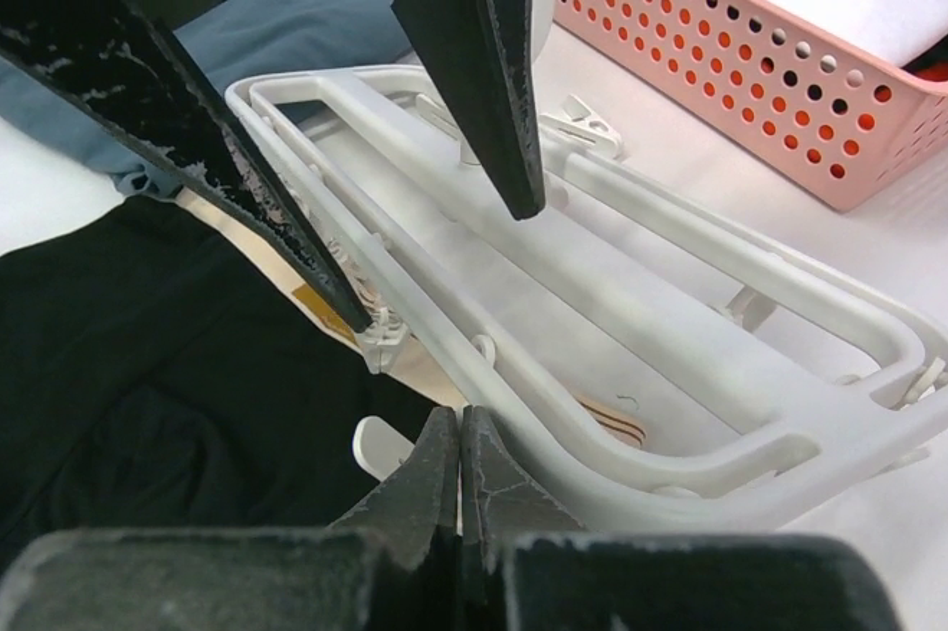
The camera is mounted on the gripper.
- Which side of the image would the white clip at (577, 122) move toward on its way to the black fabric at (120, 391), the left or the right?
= left
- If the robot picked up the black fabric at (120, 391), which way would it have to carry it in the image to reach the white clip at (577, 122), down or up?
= up
